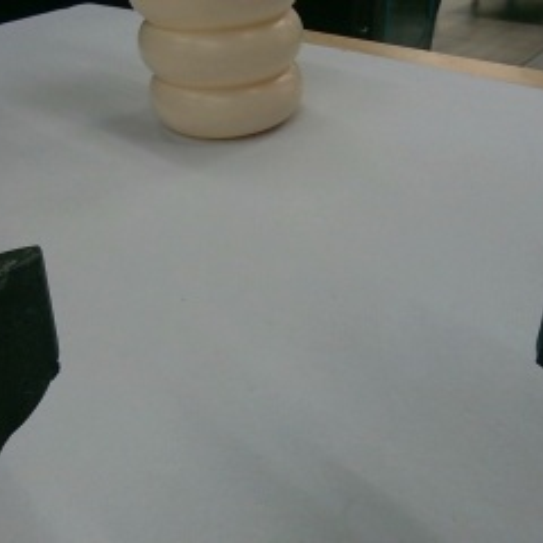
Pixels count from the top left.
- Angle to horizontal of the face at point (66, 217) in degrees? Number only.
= 0
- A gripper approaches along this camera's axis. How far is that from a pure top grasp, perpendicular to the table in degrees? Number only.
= 50
